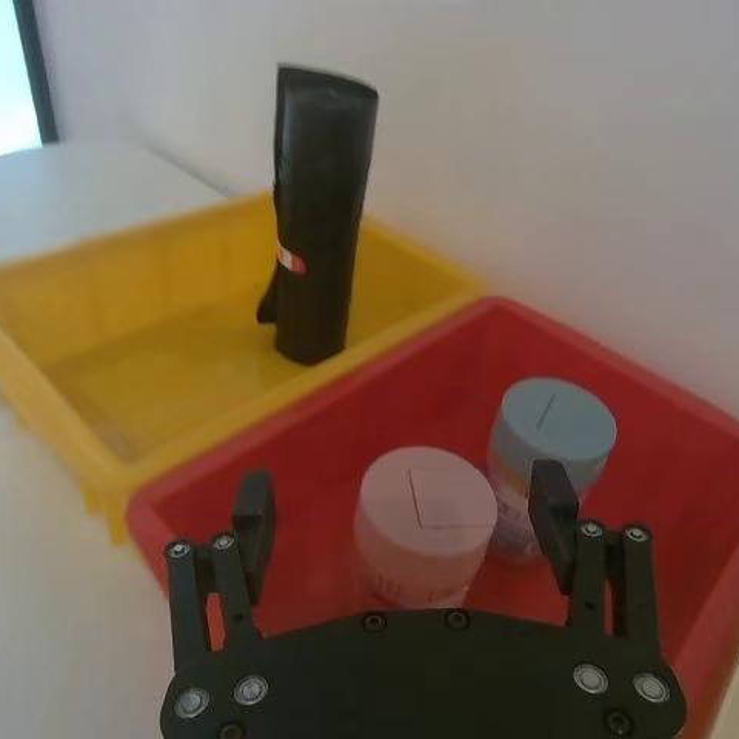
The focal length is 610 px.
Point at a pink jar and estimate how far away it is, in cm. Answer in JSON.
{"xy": [422, 516], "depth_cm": 20.4}
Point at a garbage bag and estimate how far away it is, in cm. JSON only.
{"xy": [317, 216], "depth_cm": 31.3}
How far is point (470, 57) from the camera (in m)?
0.350
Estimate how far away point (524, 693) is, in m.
0.100
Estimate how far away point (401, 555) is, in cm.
19.6
